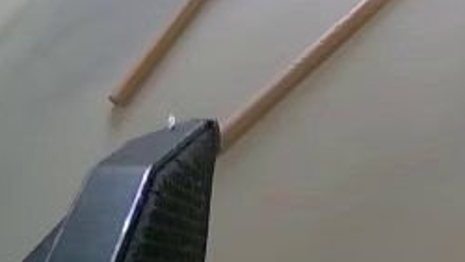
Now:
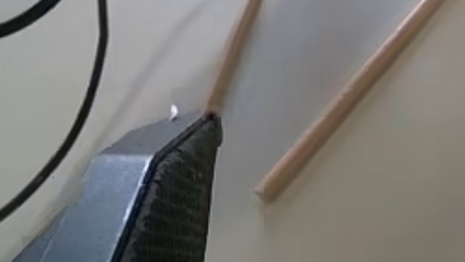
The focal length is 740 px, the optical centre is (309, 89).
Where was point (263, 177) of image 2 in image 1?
hidden
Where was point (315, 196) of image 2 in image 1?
[254, 158]
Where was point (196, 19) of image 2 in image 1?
out of view
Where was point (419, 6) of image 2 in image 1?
out of view
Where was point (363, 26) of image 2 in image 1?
[324, 2]
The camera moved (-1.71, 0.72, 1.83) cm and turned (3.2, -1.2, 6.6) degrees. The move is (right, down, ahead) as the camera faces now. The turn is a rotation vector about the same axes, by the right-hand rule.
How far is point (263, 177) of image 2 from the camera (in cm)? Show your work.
In image 1: hidden, so can't triangulate
Depth by eye ≈ 35.3 cm
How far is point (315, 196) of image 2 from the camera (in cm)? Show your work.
In image 1: (254, 158)
Lens distortion: small
Corrected for the turn = (254, 158) rotated by (-3.2, 1.2, -6.6) degrees = (280, 205)
Parallax in x = 280 - 315 = -35 px
Pixels from centre = 280 - 309 = -29 px
Depth = (focal length × move right - pixels from centre × move ahead) / parallax = (740 × (-1.71) - (-29) × 1.83) / (-35) = (-1265.4 - (-53.07)) / (-35) = -1212.33 / (-35) = 34.6 cm
